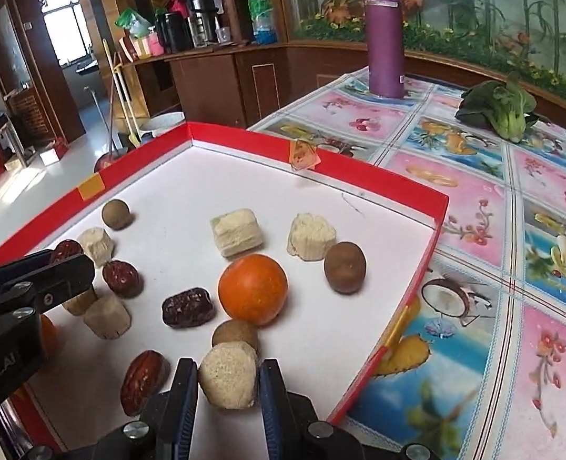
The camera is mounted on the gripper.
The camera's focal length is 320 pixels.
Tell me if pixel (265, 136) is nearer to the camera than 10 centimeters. No
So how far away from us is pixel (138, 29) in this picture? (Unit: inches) About 57.3 inches
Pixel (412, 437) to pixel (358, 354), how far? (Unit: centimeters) About 4.9 centimeters
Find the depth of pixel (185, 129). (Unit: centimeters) About 31.9 centimeters
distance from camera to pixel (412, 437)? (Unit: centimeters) About 11.5 centimeters
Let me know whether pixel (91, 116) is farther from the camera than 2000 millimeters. Yes
